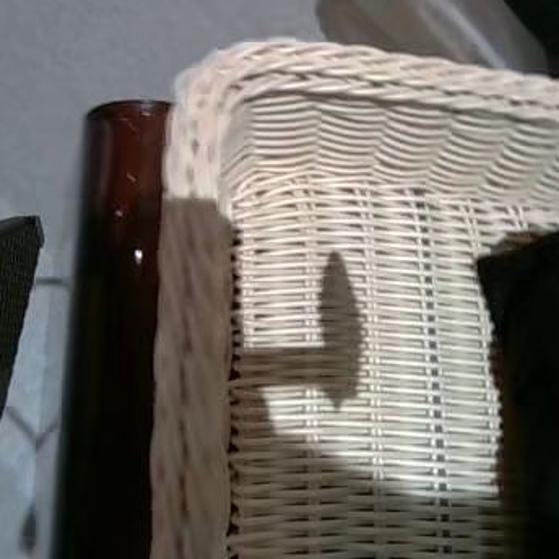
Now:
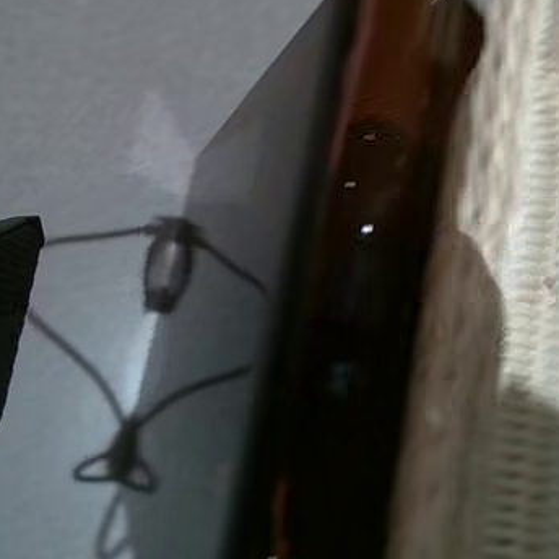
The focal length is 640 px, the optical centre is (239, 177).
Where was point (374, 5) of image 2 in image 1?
[111, 134]
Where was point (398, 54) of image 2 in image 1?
[136, 182]
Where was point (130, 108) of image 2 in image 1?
out of view
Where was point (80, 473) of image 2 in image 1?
out of view
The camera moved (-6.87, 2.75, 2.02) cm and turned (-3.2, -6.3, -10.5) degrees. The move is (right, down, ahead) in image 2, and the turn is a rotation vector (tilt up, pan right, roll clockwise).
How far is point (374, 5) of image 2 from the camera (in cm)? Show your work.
Same point in image 1: (111, 134)
Lens distortion: small
Corrected for the turn = (111, 134) rotated by (3.2, 6.3, 10.5) degrees = (195, 83)
Disparity in x = 195 - 374 = -179 px
Pixels from centre = 195 - 239 = -44 px
Depth = (focal length * move right - pixels from centre * move ahead) / disparity = (640 * (-6.87) - (-44) * 2.02) / (-179) = (-4396.8 - (-88.88)) / (-179) = -4307.92 / (-179) = 24.1 cm
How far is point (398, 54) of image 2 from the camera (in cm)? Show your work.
Same point in image 1: (136, 182)
Lens distortion: small
Corrected for the turn = (136, 182) rotated by (3.2, 6.3, 10.5) degrees = (211, 134)
Disparity in x = 211 - 398 = -187 px
Pixels from centre = 211 - 239 = -28 px
Depth = (focal length * move right - pixels from centre * move ahead) / disparity = (640 * (-6.87) - (-28) * 2.02) / (-187) = (-4396.8 - (-56.56)) / (-187) = -4340.24 / (-187) = 23.2 cm
